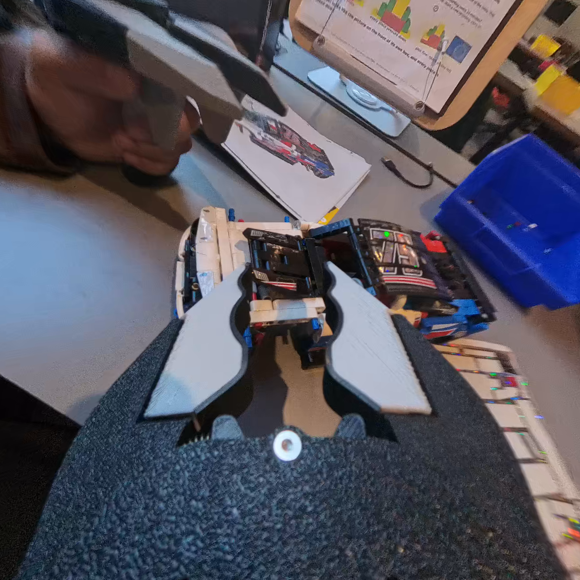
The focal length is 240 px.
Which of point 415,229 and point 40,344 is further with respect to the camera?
point 415,229

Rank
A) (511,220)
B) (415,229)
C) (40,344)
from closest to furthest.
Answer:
(40,344) → (415,229) → (511,220)

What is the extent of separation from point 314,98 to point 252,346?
1.647 ft

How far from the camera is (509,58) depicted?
237.0cm

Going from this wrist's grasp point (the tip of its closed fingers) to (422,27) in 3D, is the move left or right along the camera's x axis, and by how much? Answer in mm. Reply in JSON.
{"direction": "right", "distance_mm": 206}

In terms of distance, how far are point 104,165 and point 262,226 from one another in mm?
170

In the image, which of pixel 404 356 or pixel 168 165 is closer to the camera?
pixel 404 356

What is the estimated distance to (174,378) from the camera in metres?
0.070

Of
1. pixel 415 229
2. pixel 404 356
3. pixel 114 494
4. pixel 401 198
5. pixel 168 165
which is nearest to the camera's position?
pixel 114 494

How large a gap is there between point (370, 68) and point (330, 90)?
4.44 inches

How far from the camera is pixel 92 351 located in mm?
158

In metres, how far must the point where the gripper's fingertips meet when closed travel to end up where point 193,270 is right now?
0.069

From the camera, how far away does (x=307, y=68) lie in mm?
520

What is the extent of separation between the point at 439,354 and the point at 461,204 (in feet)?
1.146

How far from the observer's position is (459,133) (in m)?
1.626

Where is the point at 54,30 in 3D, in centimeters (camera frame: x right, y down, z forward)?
(-14.0, -15.4, 14.5)

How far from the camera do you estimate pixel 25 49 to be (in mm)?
168

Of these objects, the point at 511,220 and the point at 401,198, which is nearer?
the point at 401,198

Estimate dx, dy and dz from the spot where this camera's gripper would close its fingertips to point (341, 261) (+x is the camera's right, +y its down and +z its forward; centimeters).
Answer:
(4.6, -1.2, 6.4)

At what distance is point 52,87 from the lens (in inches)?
6.39

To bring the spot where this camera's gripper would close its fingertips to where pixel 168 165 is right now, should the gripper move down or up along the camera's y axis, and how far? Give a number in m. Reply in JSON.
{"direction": "up", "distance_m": 0.096}

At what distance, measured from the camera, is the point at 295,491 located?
0.045 m

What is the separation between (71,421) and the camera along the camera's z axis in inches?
5.52

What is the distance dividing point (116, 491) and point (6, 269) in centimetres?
20.3

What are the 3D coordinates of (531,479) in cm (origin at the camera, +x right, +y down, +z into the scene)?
(21.1, 16.6, 21.3)

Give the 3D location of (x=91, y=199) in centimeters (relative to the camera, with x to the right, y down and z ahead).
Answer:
(-17.1, -7.8, 21.0)

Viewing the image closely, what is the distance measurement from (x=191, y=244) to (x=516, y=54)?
3913 mm
